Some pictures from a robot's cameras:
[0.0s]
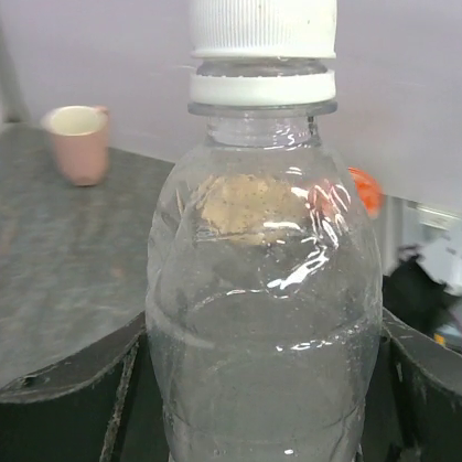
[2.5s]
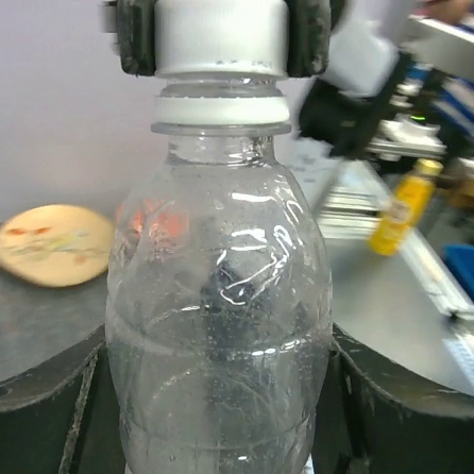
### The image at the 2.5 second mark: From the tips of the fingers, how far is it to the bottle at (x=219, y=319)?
66 mm

